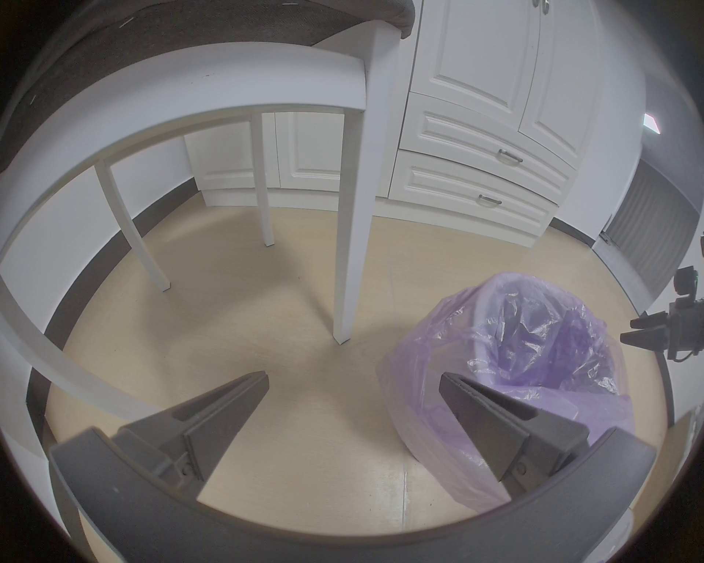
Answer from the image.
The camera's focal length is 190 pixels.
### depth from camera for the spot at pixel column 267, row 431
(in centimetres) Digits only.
23.2

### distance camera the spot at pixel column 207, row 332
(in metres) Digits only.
0.332

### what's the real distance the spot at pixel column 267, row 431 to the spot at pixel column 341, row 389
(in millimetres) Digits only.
139

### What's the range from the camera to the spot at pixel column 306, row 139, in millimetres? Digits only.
515

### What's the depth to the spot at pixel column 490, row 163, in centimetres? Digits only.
49.7

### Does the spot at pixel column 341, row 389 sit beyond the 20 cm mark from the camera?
Yes

